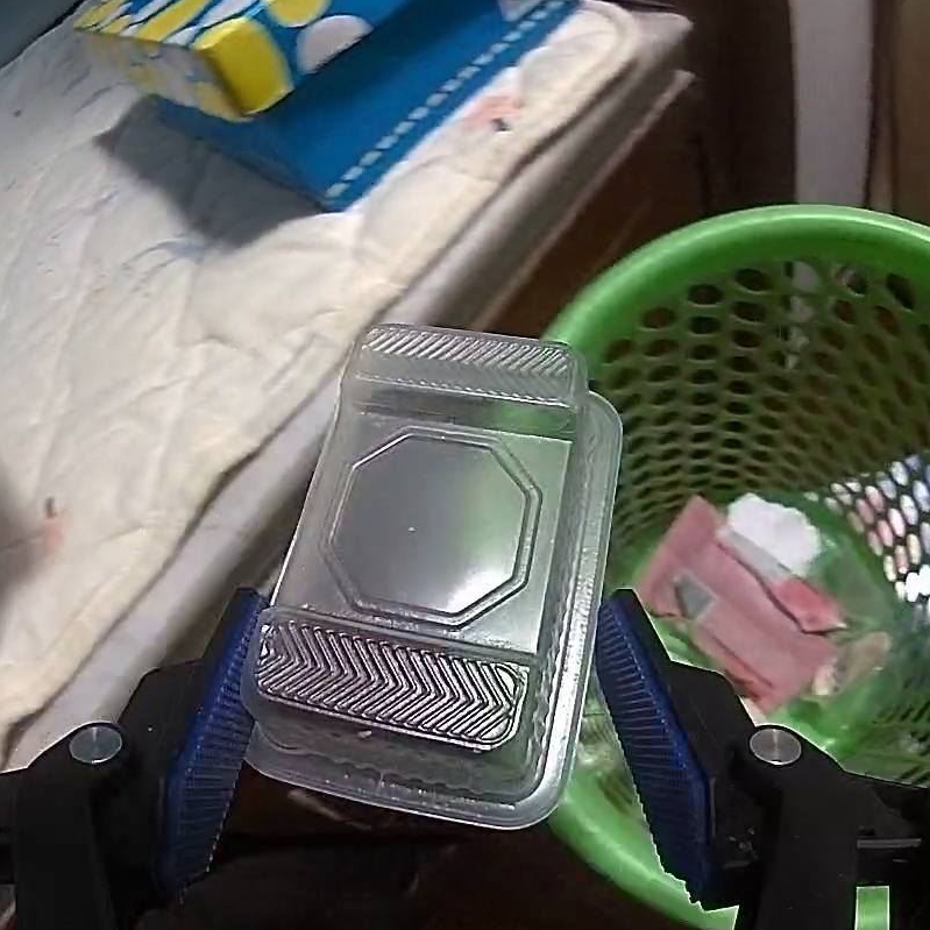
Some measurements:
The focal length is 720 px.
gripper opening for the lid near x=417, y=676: 1.9 inches.
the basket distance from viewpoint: 12.2 inches.
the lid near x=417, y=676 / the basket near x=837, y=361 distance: 11.8 inches.
